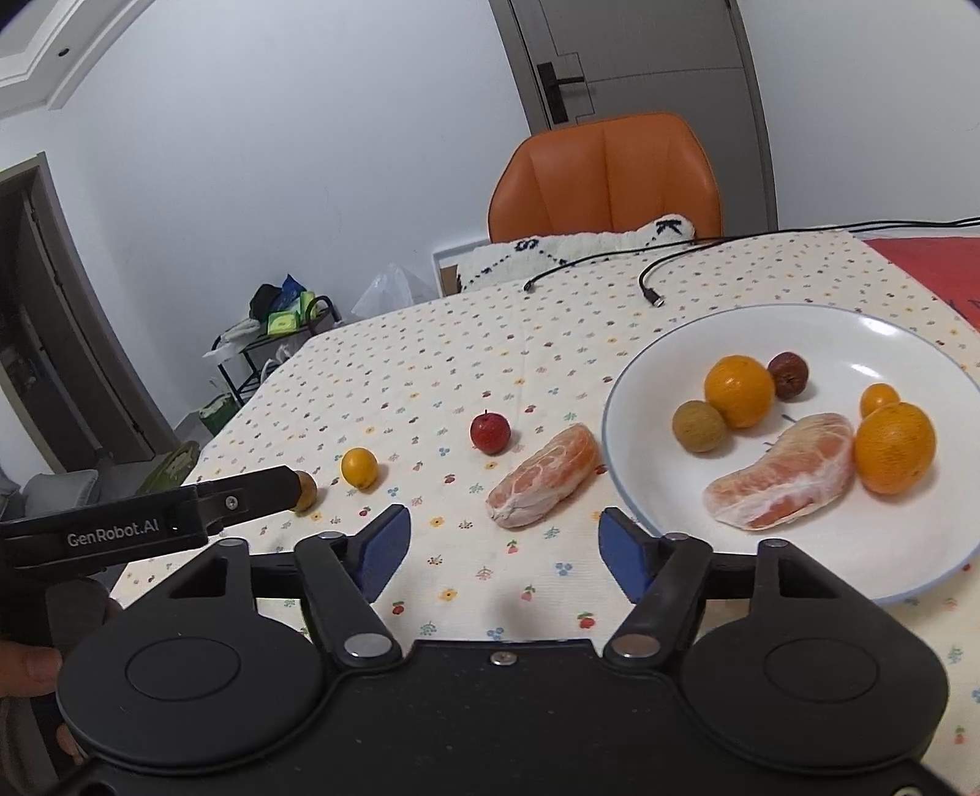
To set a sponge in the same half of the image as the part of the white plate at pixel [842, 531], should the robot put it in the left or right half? Right.
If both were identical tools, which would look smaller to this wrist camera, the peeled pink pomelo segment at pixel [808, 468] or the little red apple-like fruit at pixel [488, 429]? The little red apple-like fruit.
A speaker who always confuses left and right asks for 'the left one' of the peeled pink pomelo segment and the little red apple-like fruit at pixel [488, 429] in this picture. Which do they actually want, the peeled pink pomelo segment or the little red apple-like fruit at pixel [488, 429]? The peeled pink pomelo segment.
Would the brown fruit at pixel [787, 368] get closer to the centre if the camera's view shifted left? No.
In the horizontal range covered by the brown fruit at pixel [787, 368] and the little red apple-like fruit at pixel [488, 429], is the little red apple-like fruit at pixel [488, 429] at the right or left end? Left.
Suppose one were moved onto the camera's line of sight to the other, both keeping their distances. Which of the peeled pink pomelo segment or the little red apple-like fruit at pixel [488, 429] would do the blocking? The peeled pink pomelo segment.
